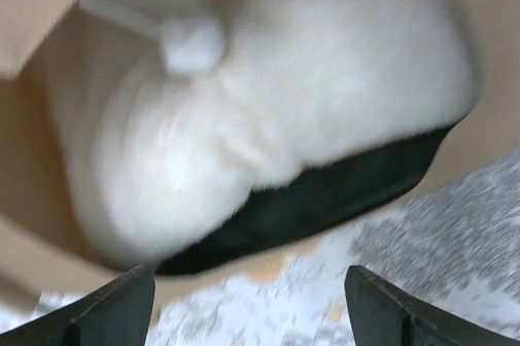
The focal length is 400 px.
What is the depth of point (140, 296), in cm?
13.6
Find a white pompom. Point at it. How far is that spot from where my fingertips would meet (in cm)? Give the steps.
Where the fingertips would meet: pixel (246, 277), depth ≈ 14.9 cm
White pompom: pixel (193, 40), depth ≈ 23.0 cm
Ahead = object depth - fingertip depth = 23.0 - 14.9 = 8.1 cm
Right of the fingertips ≈ -3.2 cm
Down from the fingertips ≈ -12.5 cm
Straight-line distance = √(ahead² + right² + down²) = √(8.1² + (-3.2)² + (-12.5)²) = 15.2 cm
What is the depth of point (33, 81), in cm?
29.1
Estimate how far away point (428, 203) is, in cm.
29.3
